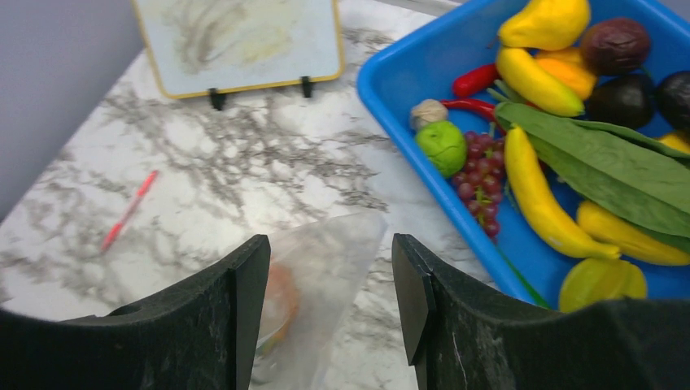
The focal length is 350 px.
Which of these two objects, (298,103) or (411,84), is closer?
(411,84)

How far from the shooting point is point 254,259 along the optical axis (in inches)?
4.76

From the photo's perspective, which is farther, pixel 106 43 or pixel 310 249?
pixel 106 43

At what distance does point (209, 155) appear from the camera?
1.760ft

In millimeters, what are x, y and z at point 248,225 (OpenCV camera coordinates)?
(-136, 39, 484)

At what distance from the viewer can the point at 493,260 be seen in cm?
29.5

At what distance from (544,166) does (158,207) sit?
0.525m

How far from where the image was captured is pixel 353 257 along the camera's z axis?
44.5 centimetres

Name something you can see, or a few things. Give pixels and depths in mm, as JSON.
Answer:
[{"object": "lime", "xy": [444, 146], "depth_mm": 403}, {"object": "dark round fruit", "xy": [613, 45], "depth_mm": 357}, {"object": "green leaf", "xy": [606, 155], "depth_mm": 335}, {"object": "bag", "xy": [326, 259], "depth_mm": 450}]

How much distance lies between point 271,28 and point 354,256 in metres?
0.338

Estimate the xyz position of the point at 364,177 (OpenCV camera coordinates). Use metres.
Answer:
(0.022, -0.027, 0.480)

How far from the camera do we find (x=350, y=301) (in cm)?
42.7

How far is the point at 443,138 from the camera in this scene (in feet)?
1.331

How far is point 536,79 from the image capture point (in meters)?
0.393

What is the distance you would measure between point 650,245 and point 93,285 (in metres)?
0.676

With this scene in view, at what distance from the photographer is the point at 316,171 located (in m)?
0.496

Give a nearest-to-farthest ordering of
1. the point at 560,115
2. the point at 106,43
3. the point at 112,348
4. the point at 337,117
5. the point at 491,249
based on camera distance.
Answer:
1. the point at 112,348
2. the point at 491,249
3. the point at 560,115
4. the point at 337,117
5. the point at 106,43

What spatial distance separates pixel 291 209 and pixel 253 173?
0.085 m
